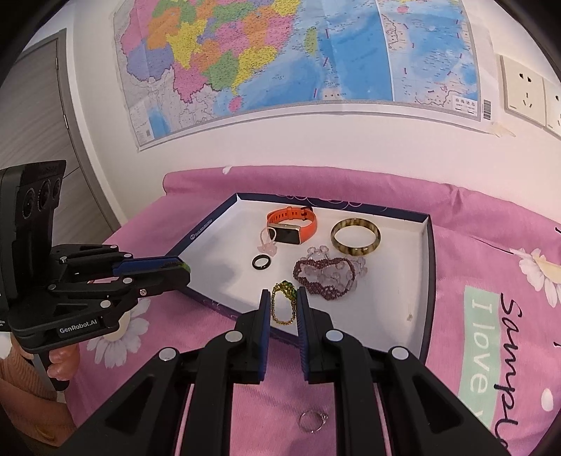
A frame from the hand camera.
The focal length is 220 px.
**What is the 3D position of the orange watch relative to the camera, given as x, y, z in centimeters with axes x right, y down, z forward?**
(0.7, -1.1, 25.9)

